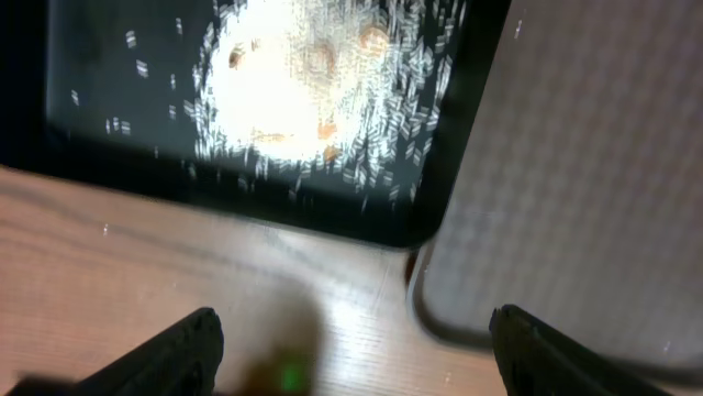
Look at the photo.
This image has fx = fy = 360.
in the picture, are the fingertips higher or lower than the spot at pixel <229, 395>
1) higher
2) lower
1)
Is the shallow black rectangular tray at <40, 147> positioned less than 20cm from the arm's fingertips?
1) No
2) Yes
1)
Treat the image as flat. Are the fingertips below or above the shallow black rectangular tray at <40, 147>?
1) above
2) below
2)
